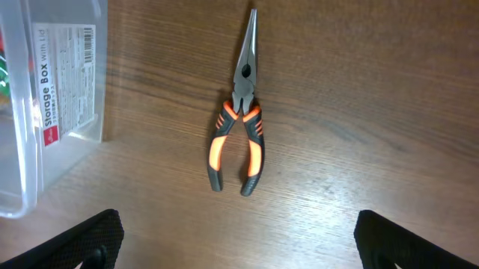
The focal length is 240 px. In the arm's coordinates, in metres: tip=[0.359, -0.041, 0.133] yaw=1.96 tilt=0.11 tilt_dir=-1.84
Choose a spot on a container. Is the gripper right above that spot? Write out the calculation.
Container: at (52, 29)
Going straight down, the gripper lands at: (250, 123)
Error right in the image ≈ -0.123 m
Error up in the image ≈ 0.074 m
Image right, in the arm's axes = (cos(yaw), sin(yaw)) = (cos(1.96), sin(1.96)) = (-0.379, 0.925)
Image up, in the arm's axes = (-sin(yaw), cos(yaw)) = (-0.925, -0.379)
Move = error right · image right + error up · image up = -0.123 · (-0.379, 0.925) + 0.074 · (-0.925, -0.379) = (-0.022, -0.142) m
New position = tip + move = (0.359, -0.041) + (-0.022, -0.142) = (0.337, -0.183) m
Length of the move = √((-0.022)² + (-0.142)²) = 0.144 m
Lined up (within 0.02 m)? 0.144 ≥ 0.02, so no
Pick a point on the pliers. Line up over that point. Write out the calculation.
Pliers: at (243, 101)
Going straight down, the gripper lands at: (250, 123)
Error right in the image ≈ -0.007 m
Error up in the image ≈ 0.019 m
Image right, in the arm's axes = (cos(yaw), sin(yaw)) = (cos(1.96), sin(1.96)) = (-0.379, 0.925)
Image up, in the arm's axes = (-sin(yaw), cos(yaw)) = (-0.925, -0.379)
Move = error right · image right + error up · image up = -0.007 · (-0.379, 0.925) + 0.019 · (-0.925, -0.379) = (-0.015, -0.014) m
New position = tip + move = (0.359, -0.041) + (-0.015, -0.014) = (0.344, -0.055) m
Length of the move = √((-0.015)² + (-0.014)²) = 0.021 m
Lined up before the move (within 0.02 m)? 0.021 ≥ 0.02, so no
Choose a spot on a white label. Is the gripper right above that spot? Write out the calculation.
White label: at (63, 40)
Going straight down, the gripper lands at: (250, 123)
Error right in the image ≈ -0.126 m
Error up in the image ≈ 0.068 m
Image right, in the arm's axes = (cos(yaw), sin(yaw)) = (cos(1.96), sin(1.96)) = (-0.379, 0.925)
Image up, in the arm's axes = (-sin(yaw), cos(yaw)) = (-0.925, -0.379)
Move = error right · image right + error up · image up = -0.126 · (-0.379, 0.925) + 0.068 · (-0.925, -0.379) = (-0.015, -0.142) m
New position = tip + move = (0.359, -0.041) + (-0.015, -0.142) = (0.344, -0.183) m
Length of the move = √((-0.015)² + (-0.142)²) = 0.143 m
Lined up (within 0.02 m)? 0.143 ≥ 0.02, so no
